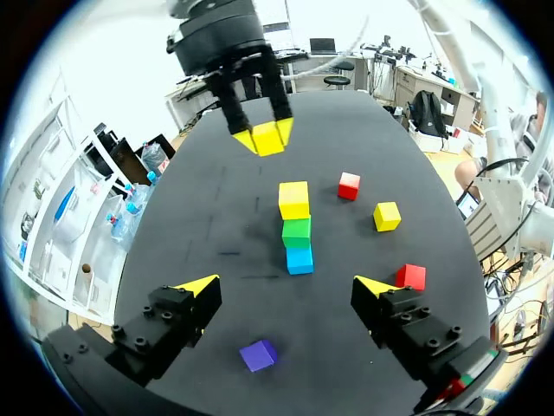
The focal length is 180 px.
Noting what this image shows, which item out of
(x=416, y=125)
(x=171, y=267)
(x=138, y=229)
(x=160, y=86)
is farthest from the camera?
(x=160, y=86)

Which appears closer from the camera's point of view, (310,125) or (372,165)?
(372,165)

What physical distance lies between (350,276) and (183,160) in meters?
0.491

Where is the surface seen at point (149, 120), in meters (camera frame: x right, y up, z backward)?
(-1.933, 1.305, -1.806)

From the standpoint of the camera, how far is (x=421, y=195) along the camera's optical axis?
0.867 feet

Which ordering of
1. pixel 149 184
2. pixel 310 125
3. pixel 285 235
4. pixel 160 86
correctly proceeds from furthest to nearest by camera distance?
pixel 160 86, pixel 149 184, pixel 310 125, pixel 285 235

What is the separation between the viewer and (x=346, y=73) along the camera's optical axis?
2.073m

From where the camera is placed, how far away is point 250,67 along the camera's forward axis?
0.422 ft

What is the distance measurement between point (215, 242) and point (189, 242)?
55mm

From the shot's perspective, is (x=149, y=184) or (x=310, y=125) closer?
(x=310, y=125)

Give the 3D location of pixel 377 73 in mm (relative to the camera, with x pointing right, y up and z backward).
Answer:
(1240, 1857, -1677)

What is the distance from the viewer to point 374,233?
24.1cm

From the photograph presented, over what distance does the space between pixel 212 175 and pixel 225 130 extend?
8.41 inches

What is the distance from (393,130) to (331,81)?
5.596 feet

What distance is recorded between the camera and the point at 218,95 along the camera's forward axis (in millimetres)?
153

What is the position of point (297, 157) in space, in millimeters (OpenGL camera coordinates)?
(25, 112, -362)

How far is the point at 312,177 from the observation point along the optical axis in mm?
322

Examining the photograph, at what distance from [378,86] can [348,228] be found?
2666 mm

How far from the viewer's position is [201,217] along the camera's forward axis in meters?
0.305

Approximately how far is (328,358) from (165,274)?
0.900ft

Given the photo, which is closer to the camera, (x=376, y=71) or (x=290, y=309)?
(x=290, y=309)

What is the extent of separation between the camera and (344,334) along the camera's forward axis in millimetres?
171

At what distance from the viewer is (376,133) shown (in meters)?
0.385
